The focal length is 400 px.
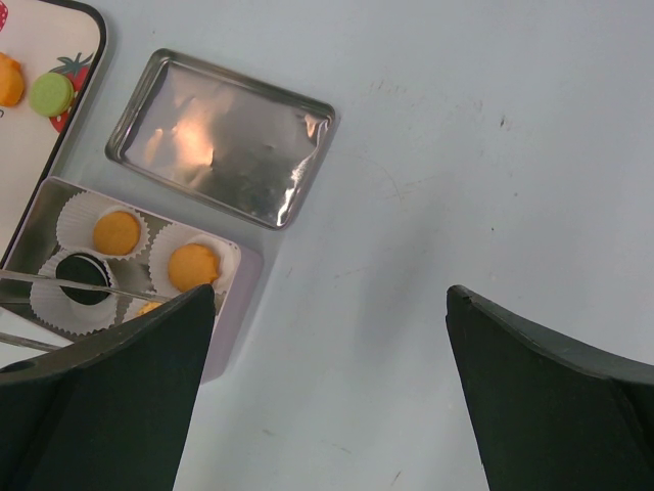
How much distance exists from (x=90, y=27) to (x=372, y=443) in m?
0.464

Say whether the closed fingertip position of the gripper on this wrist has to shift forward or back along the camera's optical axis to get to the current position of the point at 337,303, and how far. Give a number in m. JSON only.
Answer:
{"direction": "forward", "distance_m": 0.171}

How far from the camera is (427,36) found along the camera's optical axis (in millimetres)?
343

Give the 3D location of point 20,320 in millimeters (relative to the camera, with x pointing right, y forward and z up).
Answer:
(-286, 364, -67)

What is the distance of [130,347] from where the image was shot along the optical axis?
89 millimetres

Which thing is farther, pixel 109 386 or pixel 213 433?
pixel 213 433

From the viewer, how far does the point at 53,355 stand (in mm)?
84

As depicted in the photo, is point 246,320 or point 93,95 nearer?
point 246,320

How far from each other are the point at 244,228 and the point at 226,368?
0.385 feet

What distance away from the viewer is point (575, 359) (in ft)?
0.257

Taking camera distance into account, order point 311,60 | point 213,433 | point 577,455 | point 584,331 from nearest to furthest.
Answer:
point 577,455
point 584,331
point 213,433
point 311,60

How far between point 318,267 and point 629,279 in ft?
0.762

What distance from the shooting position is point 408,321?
0.310m

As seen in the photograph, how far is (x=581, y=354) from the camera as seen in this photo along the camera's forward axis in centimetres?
8.2

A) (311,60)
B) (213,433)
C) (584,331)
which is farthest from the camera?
(311,60)

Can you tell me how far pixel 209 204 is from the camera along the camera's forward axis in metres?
0.351

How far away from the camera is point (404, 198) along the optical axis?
32.5 cm

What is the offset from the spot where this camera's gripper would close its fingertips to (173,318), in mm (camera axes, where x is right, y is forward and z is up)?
(-43, -38, -3)

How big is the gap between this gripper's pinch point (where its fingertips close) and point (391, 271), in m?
0.175

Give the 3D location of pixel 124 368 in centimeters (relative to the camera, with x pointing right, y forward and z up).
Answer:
(-4.5, 8.6, -2.6)

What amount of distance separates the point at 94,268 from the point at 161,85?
0.182m

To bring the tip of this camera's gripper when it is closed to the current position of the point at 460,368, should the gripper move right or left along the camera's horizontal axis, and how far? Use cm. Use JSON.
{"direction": "right", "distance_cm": 4.4}

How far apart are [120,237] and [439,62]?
31.5 centimetres

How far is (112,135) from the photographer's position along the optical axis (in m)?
0.371

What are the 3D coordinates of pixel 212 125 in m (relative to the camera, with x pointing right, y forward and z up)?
(-0.109, 0.363, 0.112)

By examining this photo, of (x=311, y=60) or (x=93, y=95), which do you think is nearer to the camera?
(x=311, y=60)

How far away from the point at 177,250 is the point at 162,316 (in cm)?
23.5
